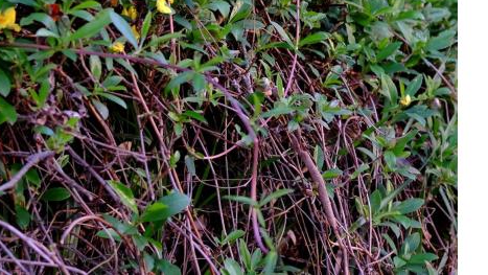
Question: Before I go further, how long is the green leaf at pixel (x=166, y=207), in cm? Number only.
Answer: 8.0

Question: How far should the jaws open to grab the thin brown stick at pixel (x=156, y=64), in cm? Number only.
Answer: 0.7

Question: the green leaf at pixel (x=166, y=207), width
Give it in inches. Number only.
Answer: 1.2

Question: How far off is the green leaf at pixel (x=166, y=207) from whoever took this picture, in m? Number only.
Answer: 1.935

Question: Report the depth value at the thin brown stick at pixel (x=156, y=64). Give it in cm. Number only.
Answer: 198.1

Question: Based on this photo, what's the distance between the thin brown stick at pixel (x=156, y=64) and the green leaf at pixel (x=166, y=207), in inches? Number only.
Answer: 8.7

